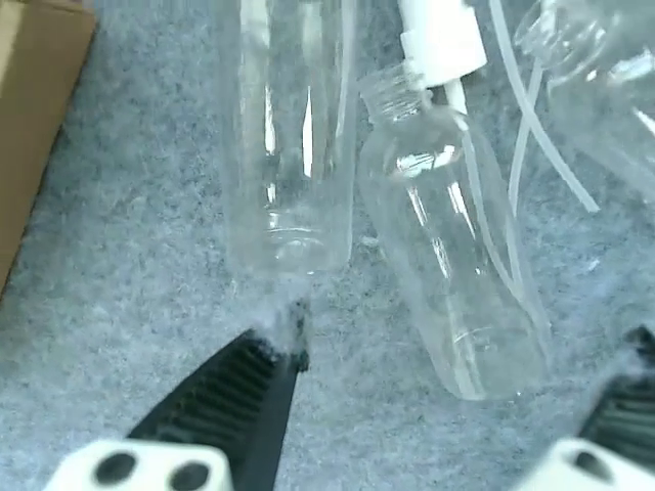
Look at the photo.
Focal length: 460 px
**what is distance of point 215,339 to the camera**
195 millimeters

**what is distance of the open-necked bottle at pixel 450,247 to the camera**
173 millimeters

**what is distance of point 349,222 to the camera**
173 millimeters

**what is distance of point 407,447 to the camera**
209 millimeters

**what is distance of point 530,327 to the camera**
184 millimeters

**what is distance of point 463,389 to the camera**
196 millimeters

